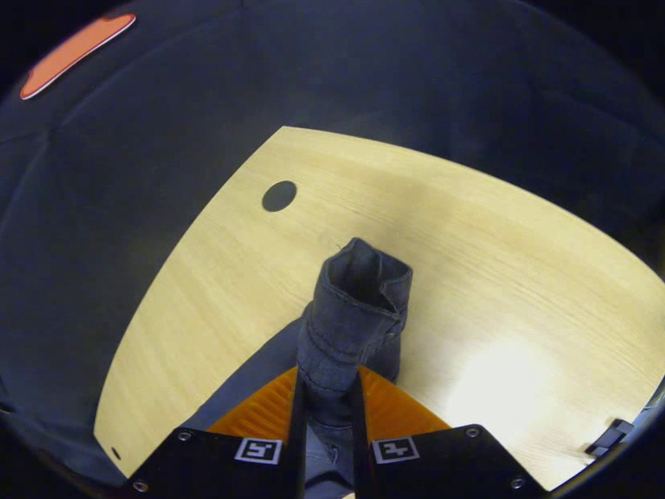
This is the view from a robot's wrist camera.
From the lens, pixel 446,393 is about 16.2 centimetres away.
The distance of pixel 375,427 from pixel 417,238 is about 19.9 centimetres.
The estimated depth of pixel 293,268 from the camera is 27.2 centimetres.
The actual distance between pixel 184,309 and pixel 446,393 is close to 33.0 centimetres.
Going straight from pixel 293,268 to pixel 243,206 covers 15.6 centimetres.
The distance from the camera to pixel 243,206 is 35.9 centimetres.
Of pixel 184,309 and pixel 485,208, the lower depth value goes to pixel 485,208.
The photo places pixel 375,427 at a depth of 7.6 centimetres.
